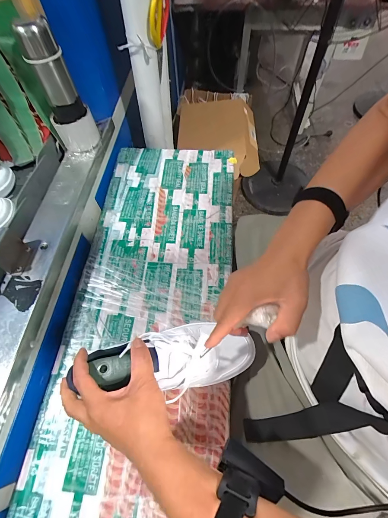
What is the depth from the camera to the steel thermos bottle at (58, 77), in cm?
53.8
